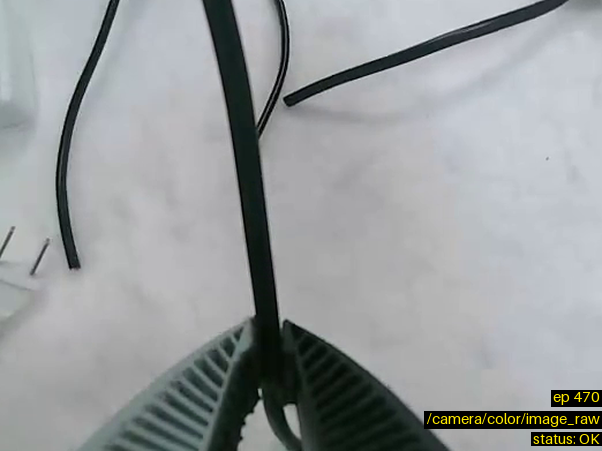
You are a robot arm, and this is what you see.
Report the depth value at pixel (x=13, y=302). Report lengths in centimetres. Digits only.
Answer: 22.0
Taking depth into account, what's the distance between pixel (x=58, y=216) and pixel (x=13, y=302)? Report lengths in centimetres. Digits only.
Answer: 4.1
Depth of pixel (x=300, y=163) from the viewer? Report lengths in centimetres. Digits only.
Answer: 21.8
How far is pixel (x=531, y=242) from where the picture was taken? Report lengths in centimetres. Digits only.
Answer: 20.2
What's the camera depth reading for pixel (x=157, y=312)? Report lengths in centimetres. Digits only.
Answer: 21.3
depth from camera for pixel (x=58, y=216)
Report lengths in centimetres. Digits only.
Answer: 22.6
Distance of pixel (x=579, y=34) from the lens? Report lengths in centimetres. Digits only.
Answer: 21.6
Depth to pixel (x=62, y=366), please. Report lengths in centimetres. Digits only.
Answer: 21.3
